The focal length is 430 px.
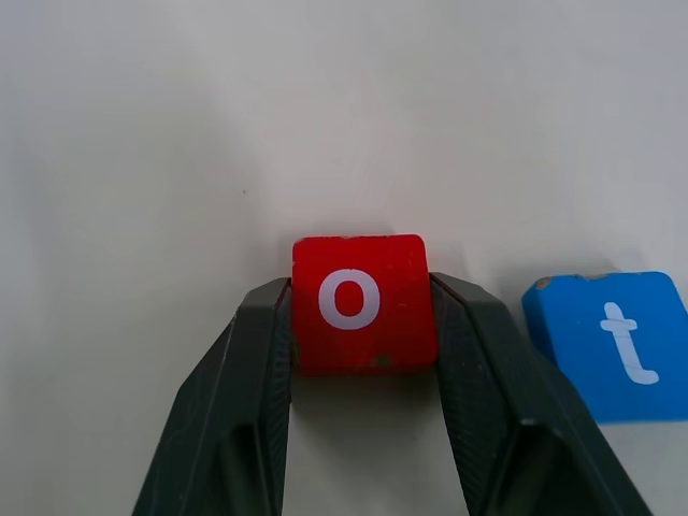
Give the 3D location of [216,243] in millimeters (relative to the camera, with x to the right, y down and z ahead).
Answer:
(-33, -4, 115)

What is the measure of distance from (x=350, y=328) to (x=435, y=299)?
1.9 cm

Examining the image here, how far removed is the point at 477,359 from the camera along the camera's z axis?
0.218 ft

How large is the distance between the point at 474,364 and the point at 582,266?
0.182ft

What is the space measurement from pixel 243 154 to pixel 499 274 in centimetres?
8.0

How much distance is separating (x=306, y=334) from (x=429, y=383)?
0.110 ft

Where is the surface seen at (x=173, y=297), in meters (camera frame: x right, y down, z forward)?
(-0.042, 0.010, 0.109)

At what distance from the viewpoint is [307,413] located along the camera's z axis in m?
0.099

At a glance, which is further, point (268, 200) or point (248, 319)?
point (268, 200)

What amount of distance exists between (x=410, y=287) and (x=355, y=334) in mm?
16

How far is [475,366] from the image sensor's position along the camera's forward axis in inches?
2.65

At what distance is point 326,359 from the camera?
3.50 inches

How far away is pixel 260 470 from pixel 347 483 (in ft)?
0.111

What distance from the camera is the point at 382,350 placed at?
0.089 m

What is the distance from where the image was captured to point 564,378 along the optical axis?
2.44 inches

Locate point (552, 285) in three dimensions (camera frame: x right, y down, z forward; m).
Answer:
(0.049, 0.006, 0.097)

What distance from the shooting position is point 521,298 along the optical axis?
0.104m

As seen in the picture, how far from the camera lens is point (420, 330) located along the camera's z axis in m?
0.090

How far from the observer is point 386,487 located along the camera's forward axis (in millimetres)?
88

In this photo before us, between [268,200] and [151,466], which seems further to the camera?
[268,200]
